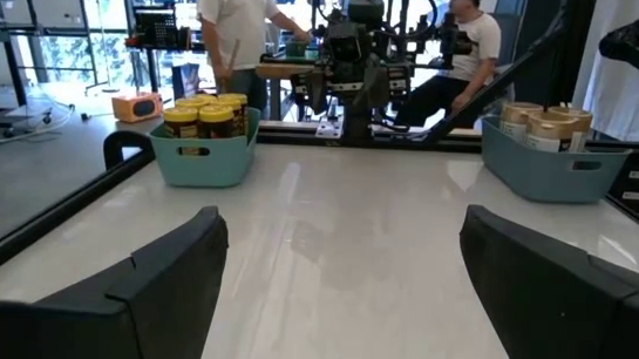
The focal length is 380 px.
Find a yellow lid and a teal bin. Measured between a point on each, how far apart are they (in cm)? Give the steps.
Yellow lid: pixel (215, 114), depth ≈ 55.1 cm
Teal bin: pixel (569, 178), depth ≈ 49.3 cm
Difference in the image plane ≈ 48.6 cm
Depth difference = 55.1 − 49.3 = 5.8 cm
Straight-line distance = √(difference in the image plane² + depth difference²) = √(48.6² + 5.8²) = 48.9 cm
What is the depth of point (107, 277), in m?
0.066
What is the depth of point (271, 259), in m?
0.356
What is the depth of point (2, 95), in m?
3.434
